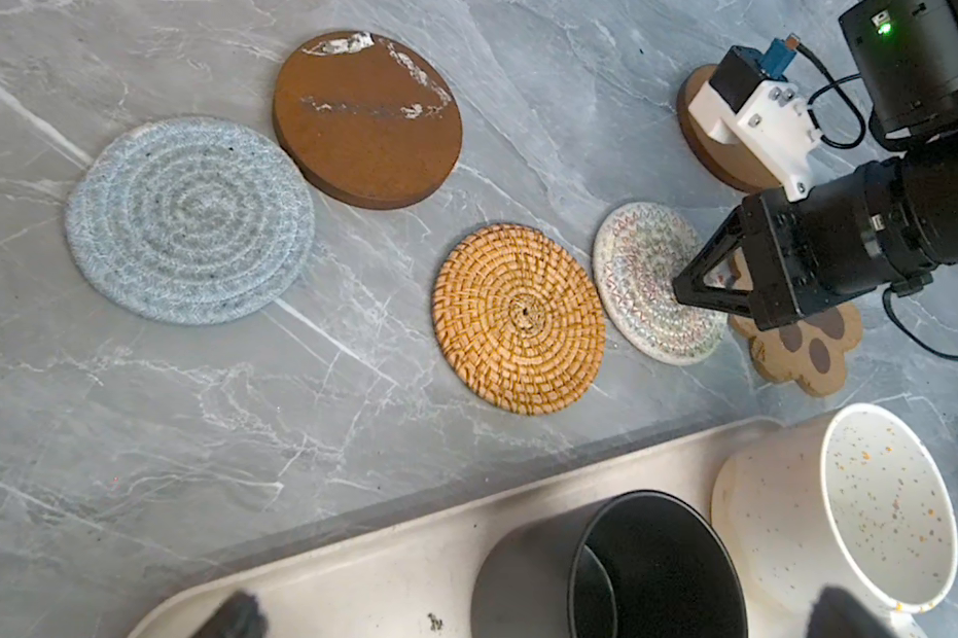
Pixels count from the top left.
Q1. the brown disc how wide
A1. 0.110 m

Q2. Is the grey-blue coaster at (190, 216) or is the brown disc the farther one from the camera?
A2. the brown disc

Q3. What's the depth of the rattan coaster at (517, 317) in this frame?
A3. 0.396 m

